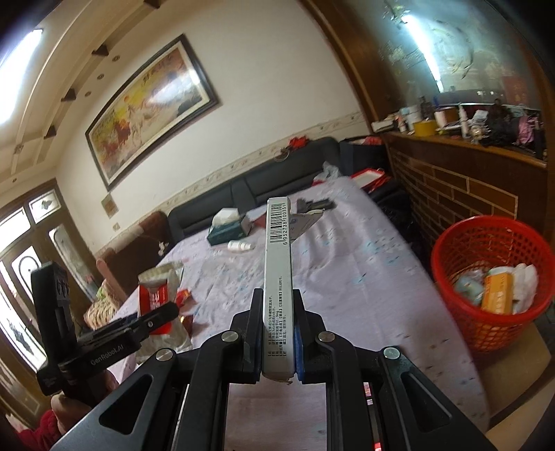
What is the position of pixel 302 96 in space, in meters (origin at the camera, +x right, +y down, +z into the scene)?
(0.254, -1.237, 1.526)

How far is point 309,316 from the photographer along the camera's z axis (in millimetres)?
91

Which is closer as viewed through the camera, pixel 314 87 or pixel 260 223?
pixel 260 223

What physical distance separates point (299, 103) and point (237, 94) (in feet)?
1.86

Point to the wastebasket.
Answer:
(493, 271)

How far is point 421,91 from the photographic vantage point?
2.053ft

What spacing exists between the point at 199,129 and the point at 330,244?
6.226ft

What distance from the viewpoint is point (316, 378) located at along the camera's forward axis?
0.06m

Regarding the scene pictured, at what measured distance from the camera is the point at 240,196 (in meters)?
1.75

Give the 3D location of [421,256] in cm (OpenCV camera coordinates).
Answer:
(79.0, 9.0, 93.4)

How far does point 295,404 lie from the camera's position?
0.597 ft

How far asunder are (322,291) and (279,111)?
5.790ft

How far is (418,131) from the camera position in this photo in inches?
23.08

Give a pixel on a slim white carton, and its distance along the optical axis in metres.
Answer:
(278, 278), 0.104 metres

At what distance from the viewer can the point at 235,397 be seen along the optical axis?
21.6 cm

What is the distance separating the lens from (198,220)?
193.5 cm

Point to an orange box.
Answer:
(498, 293)

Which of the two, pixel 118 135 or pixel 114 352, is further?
pixel 118 135

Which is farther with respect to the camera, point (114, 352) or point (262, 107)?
point (262, 107)

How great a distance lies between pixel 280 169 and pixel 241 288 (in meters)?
1.38
